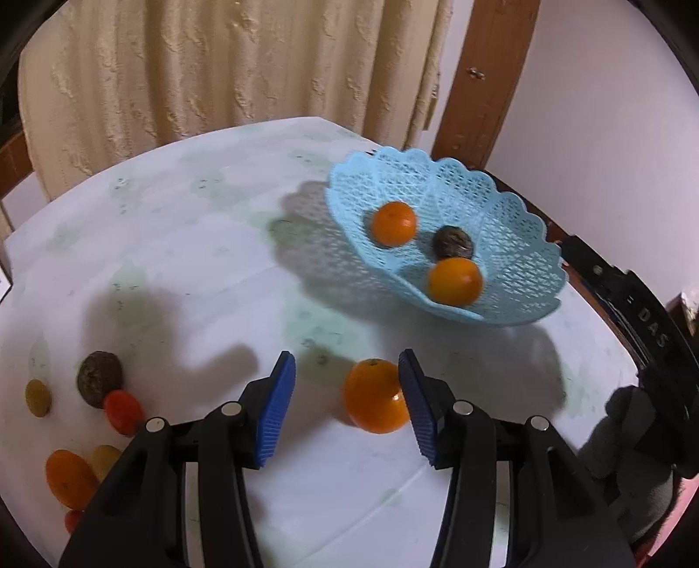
Which is further into the scene, the spot at <558, 178> or the spot at <134, 190>? I'd go with the spot at <558, 178>.
Check the photo: how much farther is the spot at <517, 182> than the spot at <175, 114> (cm)? Approximately 147.0 cm.
In the actual world, the spot at <558, 178> is how far from the spot at <436, 122> (cm)? 127.9 cm or so.
Let me know the depth of the spot at <436, 122>. I need it in cm. Estimated at 116.4 cm.
Quick check: how far is the spot at <517, 182> from the spot at <408, 230> (cm)? ~232.7 cm
Find the distance between the spot at <408, 230> and the camera. I need it in cm. It's about 21.4 cm away.
The spot at <571, 317> is how far from the camera (cm)? About 21.9 cm from the camera.
How much distance lies between the spot at <134, 190> and the spot at <175, 114>, point to point (cm)? Roughly 26.5 cm in a straight line.
